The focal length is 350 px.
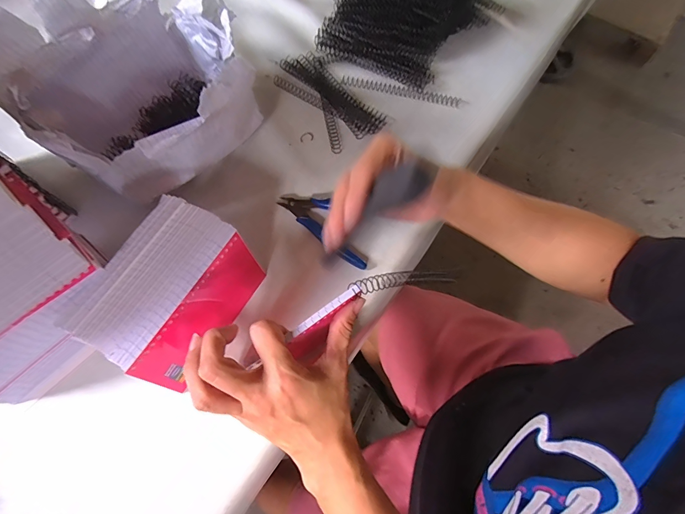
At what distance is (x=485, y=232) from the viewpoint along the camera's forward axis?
325 millimetres

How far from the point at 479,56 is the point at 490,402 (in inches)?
18.60

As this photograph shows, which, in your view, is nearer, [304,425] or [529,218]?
[304,425]

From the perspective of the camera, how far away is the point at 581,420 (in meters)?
0.239

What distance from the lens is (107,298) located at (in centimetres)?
26.8

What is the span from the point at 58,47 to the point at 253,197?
0.228 m

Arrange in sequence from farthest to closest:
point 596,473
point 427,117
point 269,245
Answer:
point 427,117
point 269,245
point 596,473

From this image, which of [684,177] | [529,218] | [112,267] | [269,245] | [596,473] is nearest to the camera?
[596,473]

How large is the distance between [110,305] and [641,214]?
5.785ft

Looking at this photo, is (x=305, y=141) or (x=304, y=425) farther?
(x=305, y=141)

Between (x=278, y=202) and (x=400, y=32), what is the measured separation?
0.968 feet

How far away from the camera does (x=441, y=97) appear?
46.9cm

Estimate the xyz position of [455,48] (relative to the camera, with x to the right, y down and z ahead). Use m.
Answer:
(0.165, -0.304, 0.515)

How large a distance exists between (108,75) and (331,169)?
26.5 cm

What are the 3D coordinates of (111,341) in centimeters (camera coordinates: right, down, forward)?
(-16.6, 6.1, 25.4)

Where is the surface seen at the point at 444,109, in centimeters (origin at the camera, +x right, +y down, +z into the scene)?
(13.6, -19.7, 46.9)

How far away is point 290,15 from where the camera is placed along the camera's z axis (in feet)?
1.770

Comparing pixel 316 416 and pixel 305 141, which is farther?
pixel 305 141

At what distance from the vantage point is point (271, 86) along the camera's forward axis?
1.560 ft

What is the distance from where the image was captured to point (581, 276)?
1.062ft

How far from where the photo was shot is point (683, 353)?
0.709 feet

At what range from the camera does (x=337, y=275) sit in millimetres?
368

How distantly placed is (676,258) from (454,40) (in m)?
0.417
